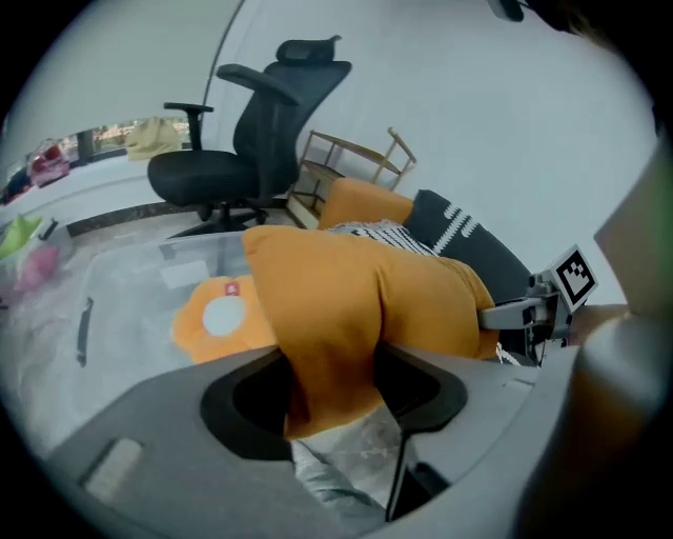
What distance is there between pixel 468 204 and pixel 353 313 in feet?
3.234

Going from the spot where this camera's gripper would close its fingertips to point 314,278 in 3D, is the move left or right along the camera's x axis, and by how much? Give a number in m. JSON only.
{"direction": "left", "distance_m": 0.021}

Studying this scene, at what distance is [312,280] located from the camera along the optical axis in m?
0.089

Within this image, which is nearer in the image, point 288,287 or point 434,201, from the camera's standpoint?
point 288,287

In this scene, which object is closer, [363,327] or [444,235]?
[363,327]

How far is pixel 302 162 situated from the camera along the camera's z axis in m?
1.011

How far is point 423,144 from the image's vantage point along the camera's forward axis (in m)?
0.734

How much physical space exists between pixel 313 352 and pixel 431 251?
82.1cm

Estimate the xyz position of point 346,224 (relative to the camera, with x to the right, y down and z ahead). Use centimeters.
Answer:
(3.0, -15.2, 54.3)

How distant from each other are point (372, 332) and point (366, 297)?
21 mm

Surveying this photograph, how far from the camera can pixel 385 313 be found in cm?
9.6

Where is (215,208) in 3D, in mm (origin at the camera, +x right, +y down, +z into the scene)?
(-627, -303, 667)

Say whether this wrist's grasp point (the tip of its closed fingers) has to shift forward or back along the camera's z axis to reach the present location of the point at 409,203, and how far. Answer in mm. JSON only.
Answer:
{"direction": "forward", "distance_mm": 643}

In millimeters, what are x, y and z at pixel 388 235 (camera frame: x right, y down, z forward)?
(207, -135, 626)

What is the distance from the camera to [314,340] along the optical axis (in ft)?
0.253

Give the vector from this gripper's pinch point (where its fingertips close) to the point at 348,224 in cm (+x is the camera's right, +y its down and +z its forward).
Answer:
(2.9, -20.7, 43.8)

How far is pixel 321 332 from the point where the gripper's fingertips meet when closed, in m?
0.041

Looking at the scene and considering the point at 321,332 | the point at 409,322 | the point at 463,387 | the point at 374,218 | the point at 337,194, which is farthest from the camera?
the point at 374,218

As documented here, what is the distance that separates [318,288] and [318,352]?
3.4 centimetres

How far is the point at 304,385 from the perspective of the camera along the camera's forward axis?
75 millimetres

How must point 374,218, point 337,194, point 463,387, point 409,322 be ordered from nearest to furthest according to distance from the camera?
point 463,387 < point 409,322 < point 337,194 < point 374,218

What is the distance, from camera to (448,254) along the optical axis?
2.407 feet

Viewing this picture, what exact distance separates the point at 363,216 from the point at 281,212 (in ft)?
2.943

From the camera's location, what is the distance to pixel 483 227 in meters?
0.624

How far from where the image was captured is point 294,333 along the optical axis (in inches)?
3.01

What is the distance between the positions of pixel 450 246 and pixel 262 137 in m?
0.917

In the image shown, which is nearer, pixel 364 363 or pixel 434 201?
pixel 364 363
